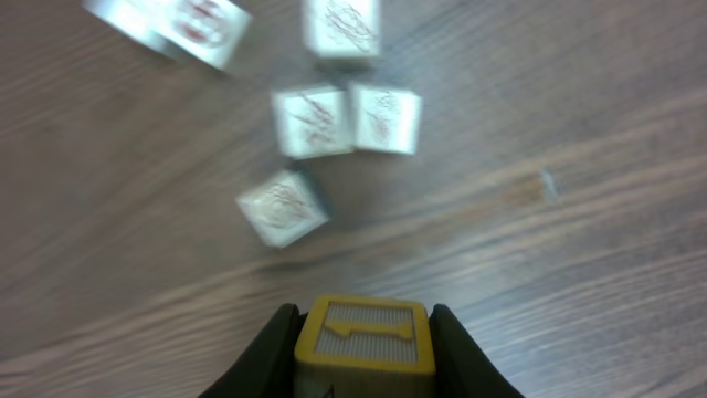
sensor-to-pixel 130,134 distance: 21 cm
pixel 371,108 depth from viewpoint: 17 cm
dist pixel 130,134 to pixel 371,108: 14 cm
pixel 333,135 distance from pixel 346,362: 12 cm
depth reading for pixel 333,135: 18 cm
